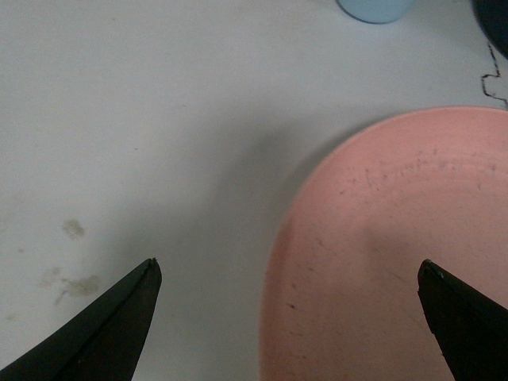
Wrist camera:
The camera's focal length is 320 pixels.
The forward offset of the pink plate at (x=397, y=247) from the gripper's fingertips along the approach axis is 5 cm.
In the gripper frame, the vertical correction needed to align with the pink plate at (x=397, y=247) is 3 cm down.
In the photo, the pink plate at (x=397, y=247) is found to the right of the gripper.
